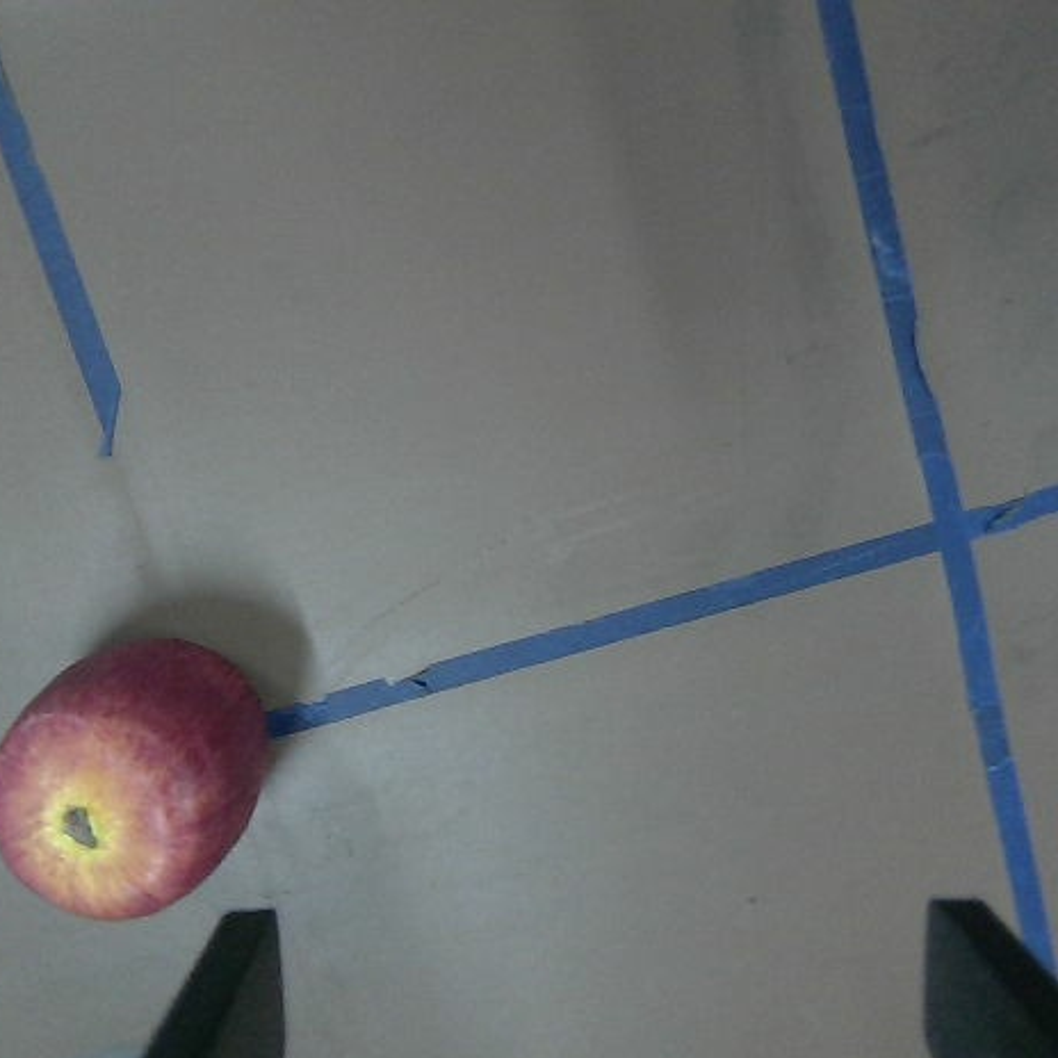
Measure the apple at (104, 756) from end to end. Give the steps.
Real span: about 6.8 cm
Edge pixels: (32, 702), (229, 849)
Span in pixels = sqrt((229 - 32)^2 + (849 - 702)^2) = 246 px
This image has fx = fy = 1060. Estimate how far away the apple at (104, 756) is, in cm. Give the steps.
Distance from the camera = focal length * real span / span in pixels = 1060 * 6.8 / 246 = 29.3 cm
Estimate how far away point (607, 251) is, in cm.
31.9
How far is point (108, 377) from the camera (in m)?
0.33
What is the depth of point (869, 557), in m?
0.34
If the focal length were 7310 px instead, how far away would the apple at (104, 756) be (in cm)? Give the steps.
Distance from the camera = focal length * real span / span in pixels = 7310 * 6.8 / 246 = 202.1 cm
